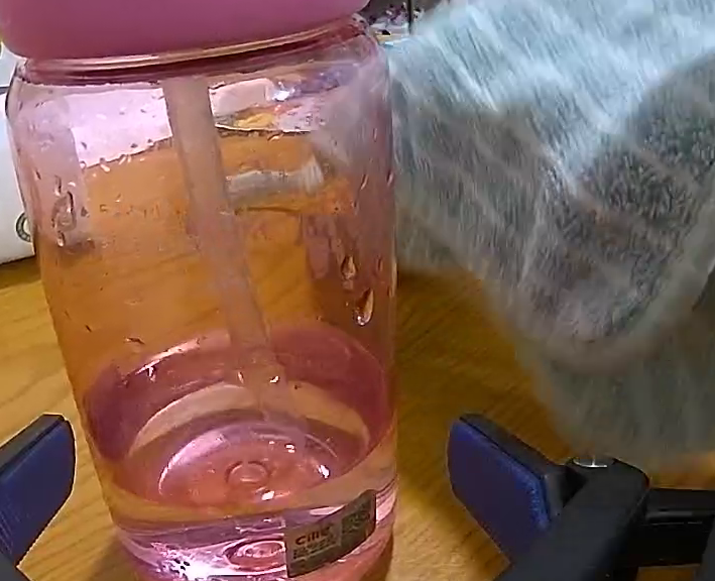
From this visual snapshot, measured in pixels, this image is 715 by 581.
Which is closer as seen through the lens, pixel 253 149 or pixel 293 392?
pixel 253 149

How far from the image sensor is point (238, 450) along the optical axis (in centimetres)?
12.4

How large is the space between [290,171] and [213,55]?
0.79 inches

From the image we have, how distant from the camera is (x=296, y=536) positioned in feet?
0.446

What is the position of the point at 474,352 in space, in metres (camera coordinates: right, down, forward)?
(0.041, 0.022, 0.260)

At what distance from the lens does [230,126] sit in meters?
0.099

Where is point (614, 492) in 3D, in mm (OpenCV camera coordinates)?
(35, 27, 94)

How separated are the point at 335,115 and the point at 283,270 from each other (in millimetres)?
24

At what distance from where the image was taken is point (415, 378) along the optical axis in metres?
0.249

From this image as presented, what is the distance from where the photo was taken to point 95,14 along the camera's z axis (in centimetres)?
8.9

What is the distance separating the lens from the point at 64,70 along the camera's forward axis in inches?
3.79

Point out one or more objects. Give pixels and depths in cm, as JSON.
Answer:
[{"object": "bottle", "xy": [217, 184], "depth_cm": 10.2}]

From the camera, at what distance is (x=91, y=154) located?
9.9 centimetres

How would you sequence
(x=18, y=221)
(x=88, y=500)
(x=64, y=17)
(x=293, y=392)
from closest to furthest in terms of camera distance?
(x=64, y=17), (x=293, y=392), (x=88, y=500), (x=18, y=221)

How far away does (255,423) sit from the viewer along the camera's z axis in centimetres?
12.3

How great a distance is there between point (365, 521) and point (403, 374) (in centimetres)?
10.5

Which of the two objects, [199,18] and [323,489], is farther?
[323,489]
